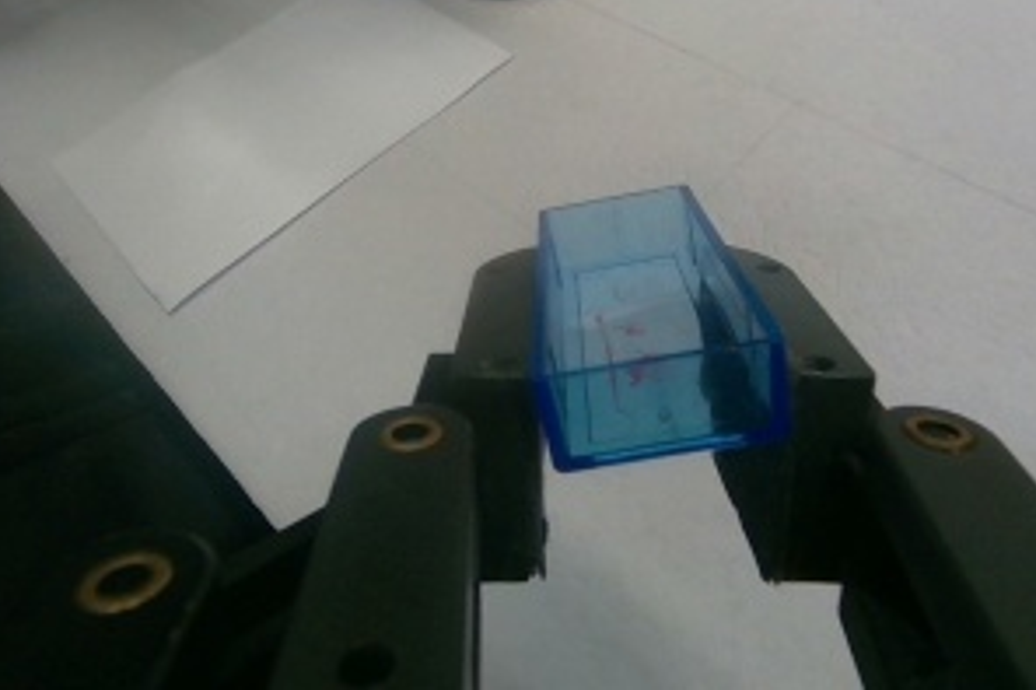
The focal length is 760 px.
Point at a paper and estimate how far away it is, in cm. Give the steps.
Position in the image: (246, 138)
Edge pixels: (111, 236), (421, 7)
Apparent size = sqrt((421 - 111)^2 + (236 - 7)^2) = 385 px
Physical size: about 14.4 cm
Distance = focal length * physical size / apparent size = 760 * 14.4 / 385 = 28.4 cm
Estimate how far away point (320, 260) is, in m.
0.240
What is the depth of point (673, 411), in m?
0.073
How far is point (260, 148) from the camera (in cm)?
27.3
